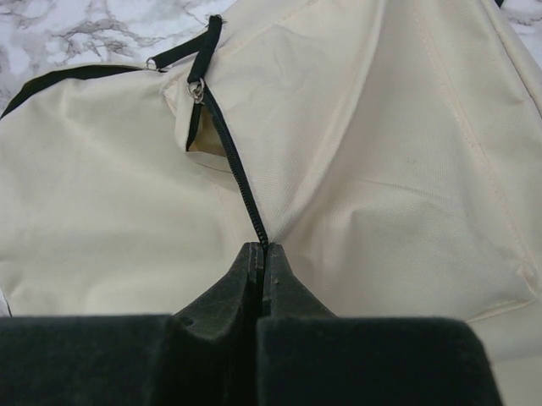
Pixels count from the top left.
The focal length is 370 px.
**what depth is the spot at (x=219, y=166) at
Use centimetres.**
26.9

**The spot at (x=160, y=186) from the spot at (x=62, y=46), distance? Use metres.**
0.291

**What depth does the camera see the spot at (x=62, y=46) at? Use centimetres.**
44.2

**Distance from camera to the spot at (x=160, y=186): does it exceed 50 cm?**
No.

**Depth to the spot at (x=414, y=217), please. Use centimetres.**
21.6

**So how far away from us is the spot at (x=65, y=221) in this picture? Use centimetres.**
27.6

